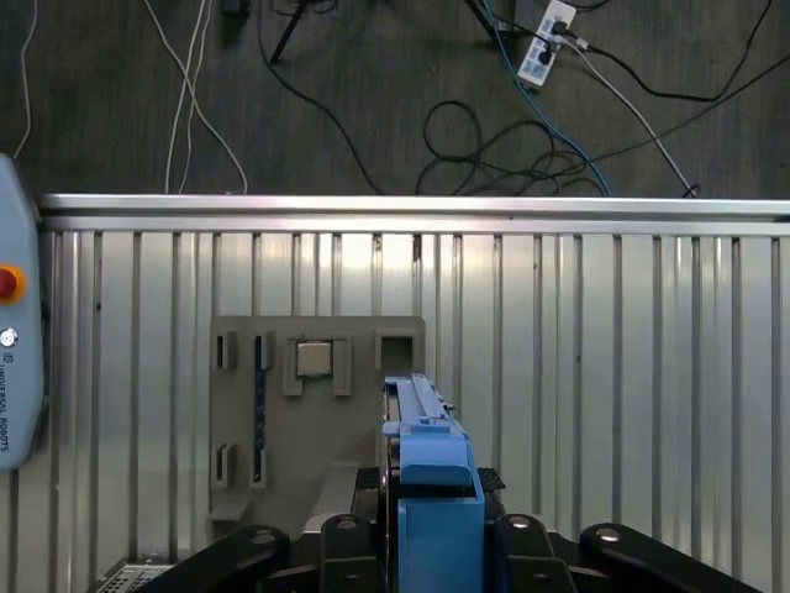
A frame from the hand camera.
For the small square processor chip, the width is 33 mm.
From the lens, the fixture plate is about 473 mm away.
